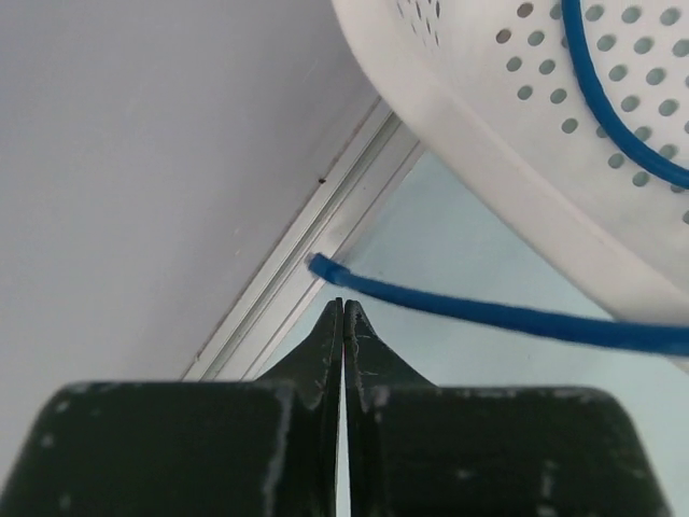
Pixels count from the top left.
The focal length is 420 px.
point (491, 147) observed depth (centimeters): 9.1
lens-to-point (452, 207) distance (centimeters): 17.3
point (184, 303) z-depth (centimeters): 20.4
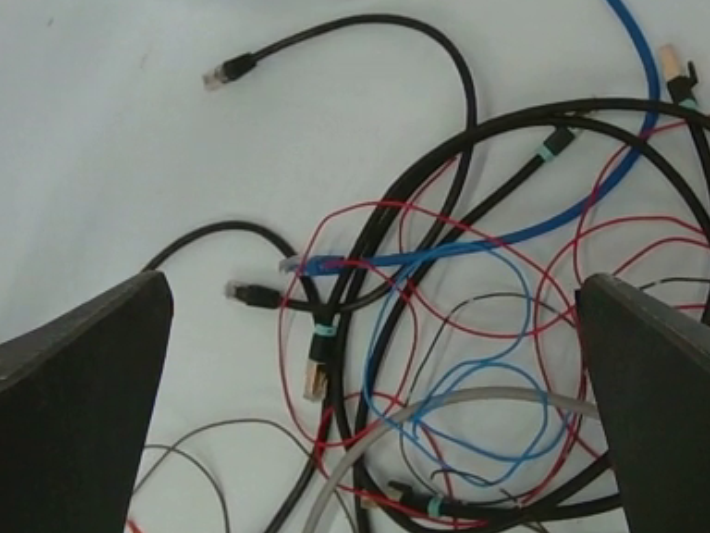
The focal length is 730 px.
point (272, 485) observed depth (centimeters): 43.7
lens-to-point (485, 95) distance (centimeters): 42.4
point (132, 524) z-depth (centimeters): 47.6
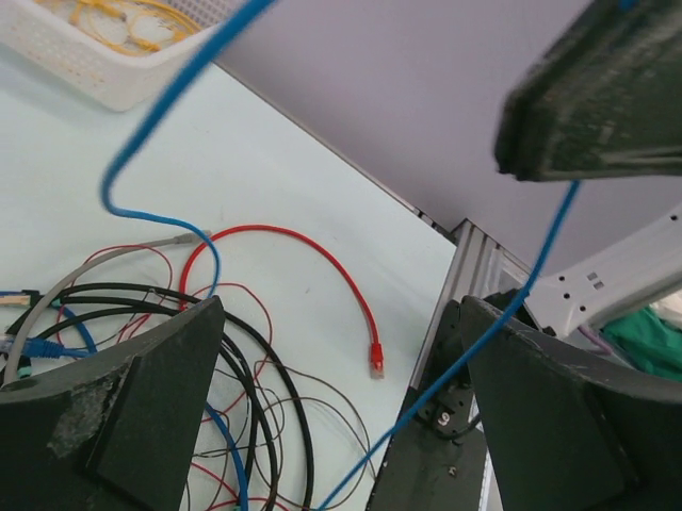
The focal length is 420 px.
point (262, 356) observed depth (centimeters): 42.9
lens-to-point (407, 111) distance (centimeters): 69.0
point (320, 81) z-depth (centimeters): 71.7
